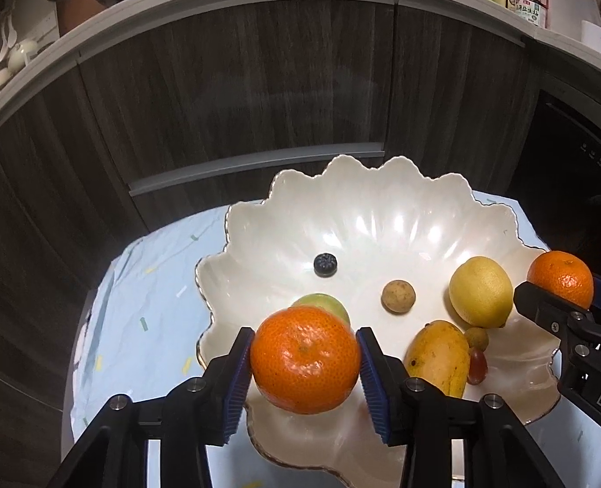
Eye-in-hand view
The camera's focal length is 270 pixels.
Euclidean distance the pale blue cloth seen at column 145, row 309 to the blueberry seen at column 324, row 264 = 7.0 inches
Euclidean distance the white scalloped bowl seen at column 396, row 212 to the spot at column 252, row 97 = 13.7 inches
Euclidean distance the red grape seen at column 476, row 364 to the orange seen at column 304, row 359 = 5.9 inches
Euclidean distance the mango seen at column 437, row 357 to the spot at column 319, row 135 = 18.6 inches
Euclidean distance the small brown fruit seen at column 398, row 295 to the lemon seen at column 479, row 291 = 2.6 inches
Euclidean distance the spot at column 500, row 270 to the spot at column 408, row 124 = 17.5 inches
